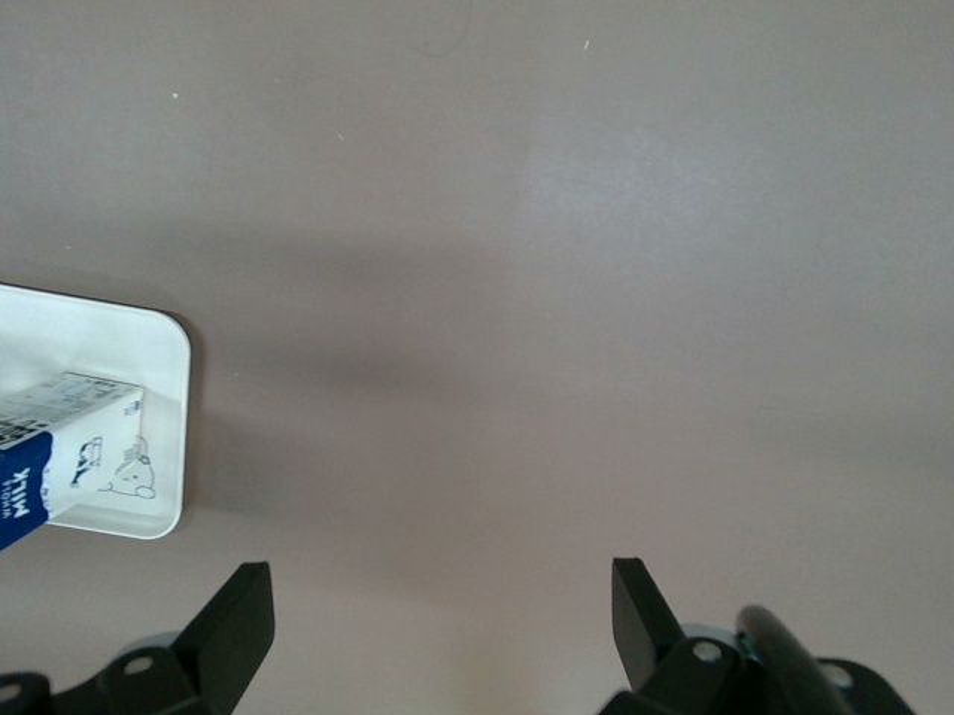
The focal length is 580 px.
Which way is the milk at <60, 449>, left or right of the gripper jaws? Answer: left
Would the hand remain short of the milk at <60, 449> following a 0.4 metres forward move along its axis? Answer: nope
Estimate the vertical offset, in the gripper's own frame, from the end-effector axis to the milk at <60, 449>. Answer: down by 0.035 metres
